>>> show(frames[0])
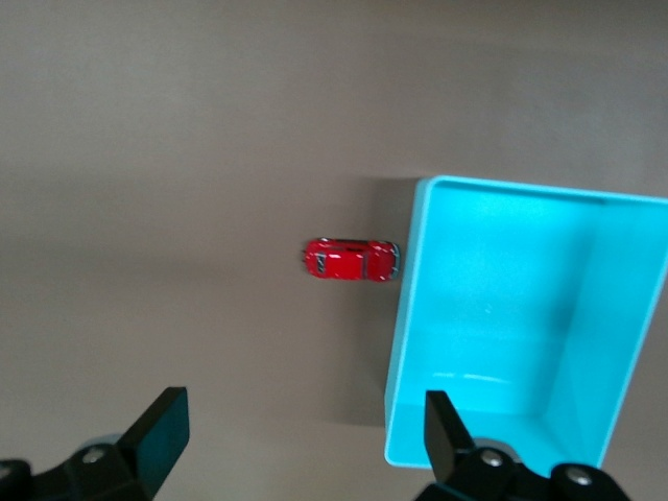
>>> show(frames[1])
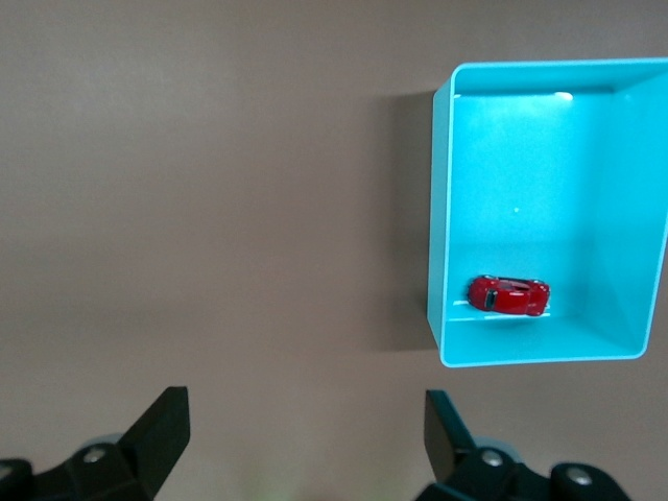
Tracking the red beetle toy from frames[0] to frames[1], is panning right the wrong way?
No
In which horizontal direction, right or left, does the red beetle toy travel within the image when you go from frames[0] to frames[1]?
Right
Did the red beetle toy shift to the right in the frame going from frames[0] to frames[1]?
Yes
